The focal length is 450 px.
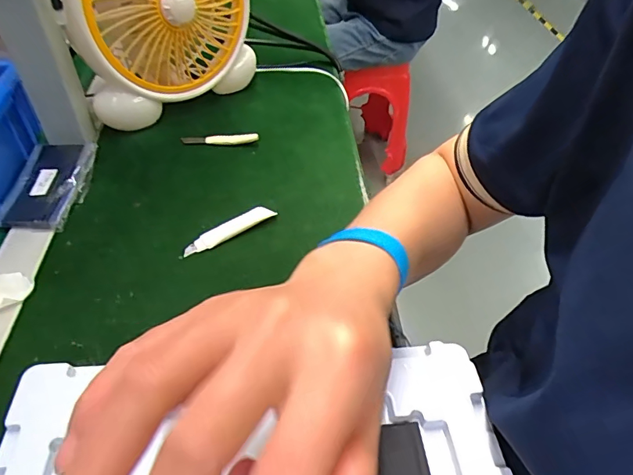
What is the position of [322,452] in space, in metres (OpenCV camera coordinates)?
(0.002, 0.063, 0.131)

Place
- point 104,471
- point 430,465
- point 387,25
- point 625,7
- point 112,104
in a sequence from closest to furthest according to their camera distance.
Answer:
point 104,471 → point 625,7 → point 430,465 → point 112,104 → point 387,25

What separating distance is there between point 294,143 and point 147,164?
6.54 inches

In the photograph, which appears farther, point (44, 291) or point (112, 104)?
point (112, 104)

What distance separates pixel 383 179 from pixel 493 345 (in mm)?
1266

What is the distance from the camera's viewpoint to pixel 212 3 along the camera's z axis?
1.725ft

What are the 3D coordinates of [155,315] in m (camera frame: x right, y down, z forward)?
(-0.128, 0.062, 0.357)

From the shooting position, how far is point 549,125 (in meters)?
0.27

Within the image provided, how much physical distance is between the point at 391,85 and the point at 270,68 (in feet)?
3.04

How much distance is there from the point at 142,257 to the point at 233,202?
0.328ft

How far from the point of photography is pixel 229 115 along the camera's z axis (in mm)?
543

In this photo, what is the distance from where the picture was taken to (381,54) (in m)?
1.32

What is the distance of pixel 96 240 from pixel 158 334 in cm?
28.5

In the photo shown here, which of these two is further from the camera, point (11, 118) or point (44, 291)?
point (11, 118)

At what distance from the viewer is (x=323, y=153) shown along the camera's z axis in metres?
0.52

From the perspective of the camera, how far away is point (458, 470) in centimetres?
24.7

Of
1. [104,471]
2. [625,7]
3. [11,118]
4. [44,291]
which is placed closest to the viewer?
[104,471]

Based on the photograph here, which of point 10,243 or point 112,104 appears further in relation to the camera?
point 112,104

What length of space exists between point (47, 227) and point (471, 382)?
0.38m

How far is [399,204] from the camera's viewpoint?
329 mm

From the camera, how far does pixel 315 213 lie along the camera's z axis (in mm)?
444

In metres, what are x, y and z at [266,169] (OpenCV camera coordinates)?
(-0.054, -0.075, 0.492)

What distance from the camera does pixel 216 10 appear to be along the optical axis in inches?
20.86
